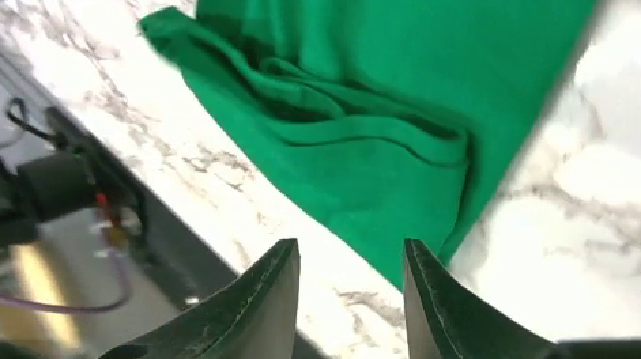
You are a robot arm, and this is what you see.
In which direction and by how much should the end effector translate sideways to align with the fabric near [396, 2]? Answer in a sentence.
=> The side offset from the fingertips to the fabric near [396, 2] works out to 0.017 m to the right.
How far does the arm still need to advance before the fingertips are even with the fabric near [396, 2]? Answer in a sentence.
=> Moving straight along its axis, the tool tip reaches the level of the fabric near [396, 2] after 0.103 m.
